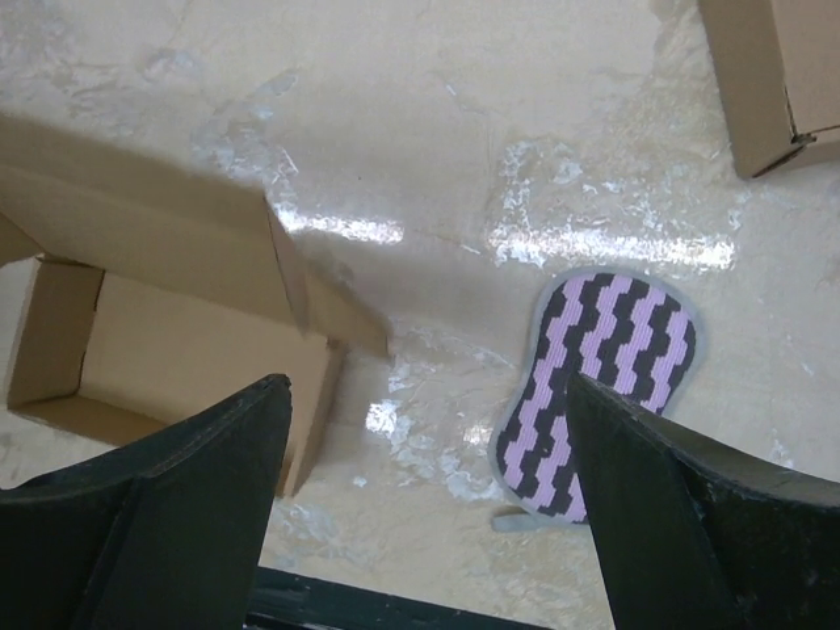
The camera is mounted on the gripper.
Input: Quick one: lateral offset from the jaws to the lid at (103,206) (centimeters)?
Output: left by 13.3 centimeters
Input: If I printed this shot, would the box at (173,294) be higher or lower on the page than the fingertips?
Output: higher
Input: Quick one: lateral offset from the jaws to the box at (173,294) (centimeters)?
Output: left by 17.0 centimeters
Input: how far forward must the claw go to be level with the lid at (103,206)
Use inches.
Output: 3.5 inches
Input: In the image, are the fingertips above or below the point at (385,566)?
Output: above
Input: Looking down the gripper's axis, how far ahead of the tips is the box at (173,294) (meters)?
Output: 0.152 meters
